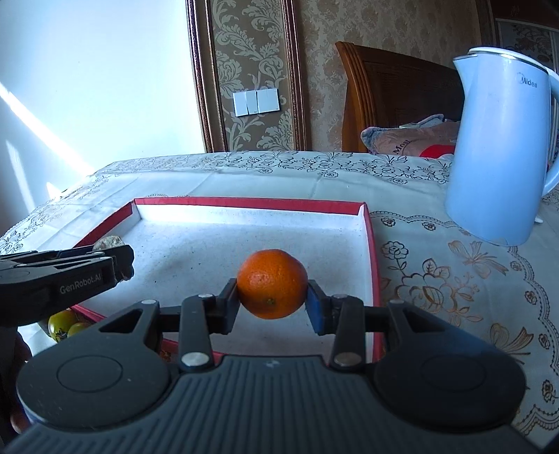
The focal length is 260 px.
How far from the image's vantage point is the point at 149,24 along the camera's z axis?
64.8cm

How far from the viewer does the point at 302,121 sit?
1006 millimetres

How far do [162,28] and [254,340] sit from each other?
0.984 m

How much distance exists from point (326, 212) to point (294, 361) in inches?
9.31

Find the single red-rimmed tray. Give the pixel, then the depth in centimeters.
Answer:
(245, 203), 30.4 centimeters

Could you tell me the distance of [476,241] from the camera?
0.780ft

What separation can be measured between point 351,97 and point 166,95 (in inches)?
30.12

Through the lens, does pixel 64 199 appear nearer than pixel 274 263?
No

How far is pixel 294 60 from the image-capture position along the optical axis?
34.55 inches

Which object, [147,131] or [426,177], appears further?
[147,131]

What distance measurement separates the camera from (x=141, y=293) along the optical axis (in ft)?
0.747

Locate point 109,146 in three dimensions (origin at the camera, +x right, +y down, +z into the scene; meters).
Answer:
(-0.596, -0.276, 0.799)

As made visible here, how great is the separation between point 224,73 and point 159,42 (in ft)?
0.896

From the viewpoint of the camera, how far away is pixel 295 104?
3.149 feet

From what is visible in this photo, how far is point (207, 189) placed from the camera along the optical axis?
433 mm

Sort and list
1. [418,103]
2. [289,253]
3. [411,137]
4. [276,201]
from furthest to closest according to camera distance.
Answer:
[418,103]
[411,137]
[276,201]
[289,253]

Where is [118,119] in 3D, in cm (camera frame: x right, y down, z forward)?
(-55.1, -36.5, 77.2)

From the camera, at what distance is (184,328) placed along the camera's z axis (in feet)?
0.229
